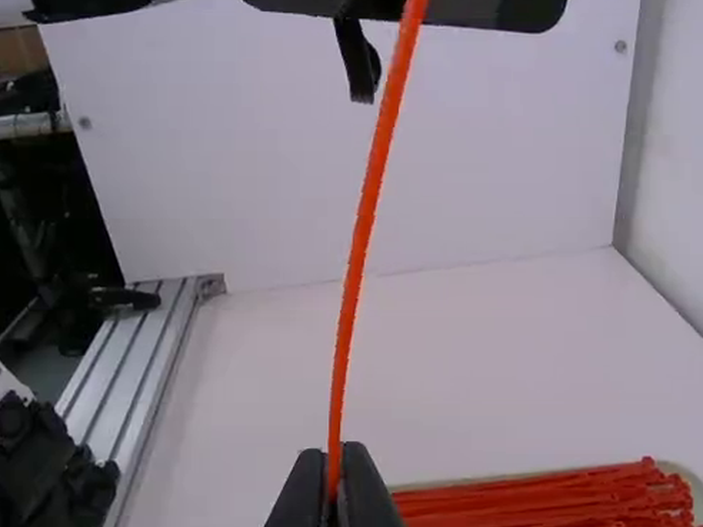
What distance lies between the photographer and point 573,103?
0.789m

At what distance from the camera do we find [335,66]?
0.744 m

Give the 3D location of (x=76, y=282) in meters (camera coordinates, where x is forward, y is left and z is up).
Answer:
(2.001, 1.004, -0.068)

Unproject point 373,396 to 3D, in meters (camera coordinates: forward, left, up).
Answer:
(0.658, -0.026, -0.156)

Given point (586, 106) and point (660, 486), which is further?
point (586, 106)

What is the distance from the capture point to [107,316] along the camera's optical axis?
2.632 feet

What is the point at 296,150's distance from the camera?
0.794m

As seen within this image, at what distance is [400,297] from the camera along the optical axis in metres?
0.833

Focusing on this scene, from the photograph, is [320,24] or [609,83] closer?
[320,24]

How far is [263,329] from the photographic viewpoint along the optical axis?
0.798 meters

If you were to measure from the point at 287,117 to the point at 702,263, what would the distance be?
22.36 inches

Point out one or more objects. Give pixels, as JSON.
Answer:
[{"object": "strap", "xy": [372, 207]}]

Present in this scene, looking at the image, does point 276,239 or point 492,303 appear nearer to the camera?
point 492,303

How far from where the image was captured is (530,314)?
2.515 feet

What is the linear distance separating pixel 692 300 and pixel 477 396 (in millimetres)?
333

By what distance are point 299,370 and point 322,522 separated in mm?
654

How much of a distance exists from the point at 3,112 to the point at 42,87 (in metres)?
0.132

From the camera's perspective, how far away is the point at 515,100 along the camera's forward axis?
2.560ft
